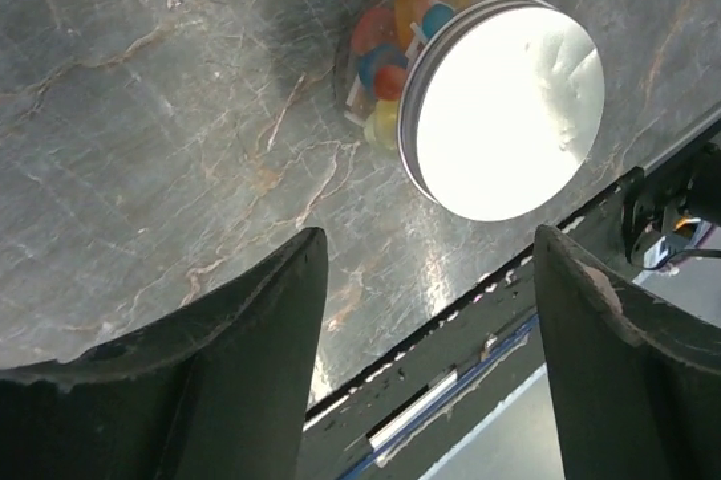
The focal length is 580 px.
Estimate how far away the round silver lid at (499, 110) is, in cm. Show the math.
Real span ≈ 8.0 cm
Edge pixels: (440, 204), (562, 13)
Span in pixels = √((562 − 440)² + (204 − 13)²) = 227 px
Depth = focal length × real span ÷ span in pixels = 580 × 8.0 ÷ 227 = 20.4 cm
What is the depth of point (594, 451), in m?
0.091
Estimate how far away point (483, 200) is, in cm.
21.9
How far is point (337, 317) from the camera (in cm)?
28.6
